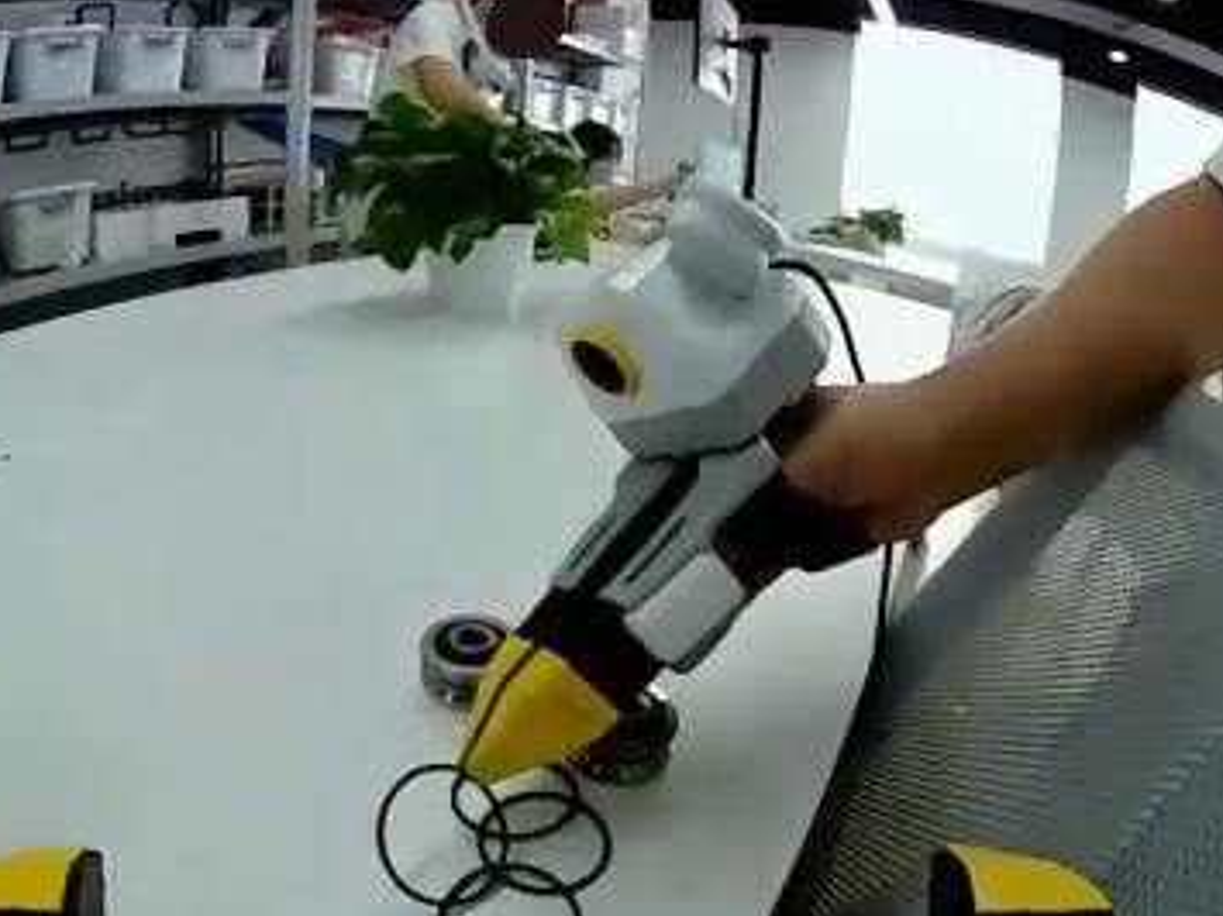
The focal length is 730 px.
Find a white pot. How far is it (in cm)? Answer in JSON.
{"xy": [480, 284], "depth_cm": 91.5}
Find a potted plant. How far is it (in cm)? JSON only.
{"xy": [466, 191], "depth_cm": 83.8}
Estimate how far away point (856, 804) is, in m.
0.260
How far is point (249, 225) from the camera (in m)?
2.600
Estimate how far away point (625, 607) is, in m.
0.207
